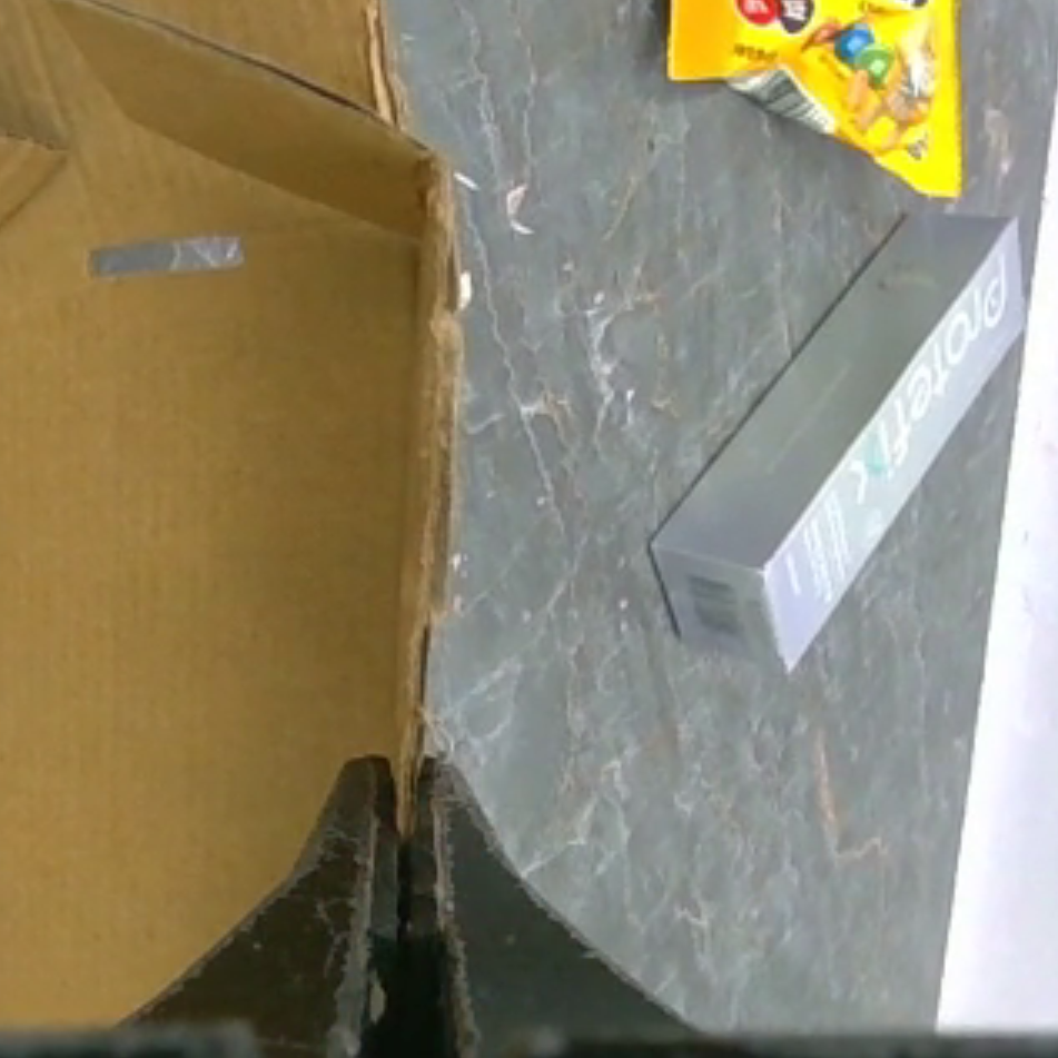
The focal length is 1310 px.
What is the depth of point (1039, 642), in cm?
63.0
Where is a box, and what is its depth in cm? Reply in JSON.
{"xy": [809, 482], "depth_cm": 36.9}
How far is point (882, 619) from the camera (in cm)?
51.7
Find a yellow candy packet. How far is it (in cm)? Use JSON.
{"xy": [802, 5], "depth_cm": 30.9}
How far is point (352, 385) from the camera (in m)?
0.163
